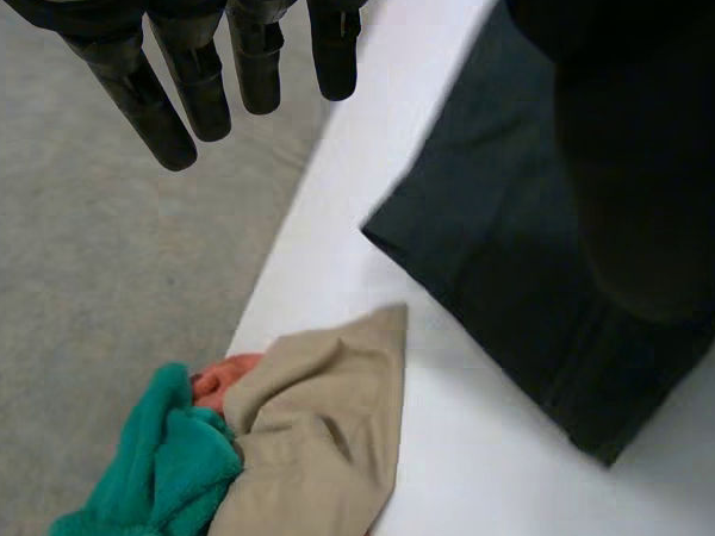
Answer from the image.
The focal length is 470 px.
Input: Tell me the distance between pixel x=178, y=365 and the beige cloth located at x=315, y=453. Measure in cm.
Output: around 27.3 cm
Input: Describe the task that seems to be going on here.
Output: The robot seems to be handling or folding pieces of fabric.
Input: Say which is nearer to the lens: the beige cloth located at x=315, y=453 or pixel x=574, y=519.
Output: pixel x=574, y=519
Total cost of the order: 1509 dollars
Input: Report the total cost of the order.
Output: The total cost of the order is 1509 dollars.
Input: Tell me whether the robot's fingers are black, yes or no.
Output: Yes, they're black.
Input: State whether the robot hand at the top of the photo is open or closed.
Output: The hand looks open, with its fingers extended.
